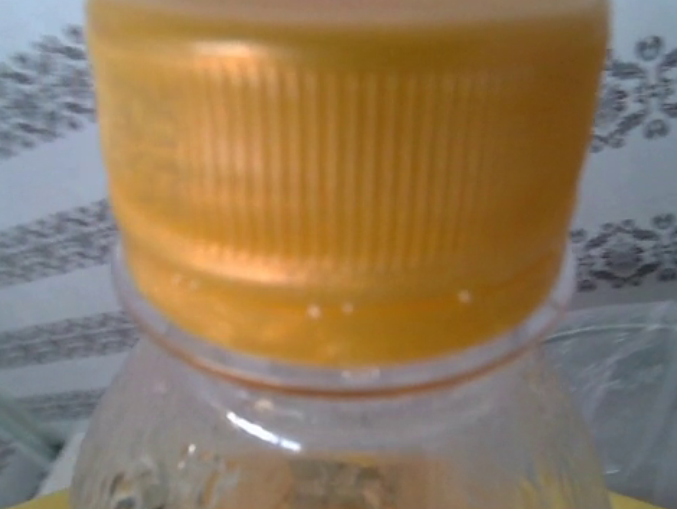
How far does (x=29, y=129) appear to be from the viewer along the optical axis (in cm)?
48.7

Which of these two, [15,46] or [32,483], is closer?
[15,46]

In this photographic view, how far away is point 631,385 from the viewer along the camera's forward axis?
32.1 centimetres

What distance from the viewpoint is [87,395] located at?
2.609 ft

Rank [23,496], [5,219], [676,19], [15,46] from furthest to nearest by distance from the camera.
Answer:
[23,496]
[5,219]
[15,46]
[676,19]

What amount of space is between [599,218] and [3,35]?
1.544 feet

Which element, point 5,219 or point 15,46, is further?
point 5,219

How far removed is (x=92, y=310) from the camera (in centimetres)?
64.9

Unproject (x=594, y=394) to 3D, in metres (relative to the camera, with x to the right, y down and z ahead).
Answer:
(0.151, 0.083, 0.332)

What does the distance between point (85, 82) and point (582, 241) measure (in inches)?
15.97

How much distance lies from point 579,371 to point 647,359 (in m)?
0.04

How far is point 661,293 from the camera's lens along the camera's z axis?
1.504ft

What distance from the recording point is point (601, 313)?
314 mm

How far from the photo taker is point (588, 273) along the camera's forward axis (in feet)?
1.51

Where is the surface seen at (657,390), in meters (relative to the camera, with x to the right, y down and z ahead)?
(0.179, 0.076, 0.315)

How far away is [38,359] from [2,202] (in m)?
0.29

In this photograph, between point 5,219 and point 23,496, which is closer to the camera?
point 5,219

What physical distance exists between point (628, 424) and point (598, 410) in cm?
2.2

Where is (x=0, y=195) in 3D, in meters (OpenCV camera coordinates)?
(-0.331, -0.058, 0.549)

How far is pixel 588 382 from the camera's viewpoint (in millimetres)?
329

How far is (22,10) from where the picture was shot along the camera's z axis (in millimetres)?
415

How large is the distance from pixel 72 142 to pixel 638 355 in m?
0.46

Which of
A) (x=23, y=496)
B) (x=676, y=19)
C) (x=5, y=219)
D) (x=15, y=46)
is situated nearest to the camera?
(x=676, y=19)
